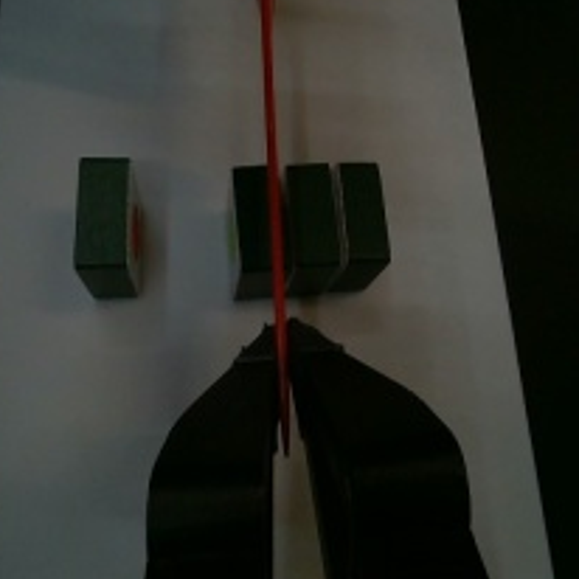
### Need depth of the single block @ (105, 220) from the camera. Round it.
14cm

### What is the depth value of the spot at pixel (113, 192)? Round it.
15cm

### Is the spot at pixel (254, 102) out past 41cm from the camera? Return a boolean.
False

### Identify whichever of the spot at pixel (459, 63) and the spot at pixel (80, 307) lies farther from the camera.
The spot at pixel (459, 63)

### What depth does the camera see the spot at pixel (442, 144) at? Round it.
22cm

### How far back from the lens is the spot at pixel (566, 324)? Round it.
21cm

### What's the depth to the spot at pixel (234, 133)? Round it.
20cm

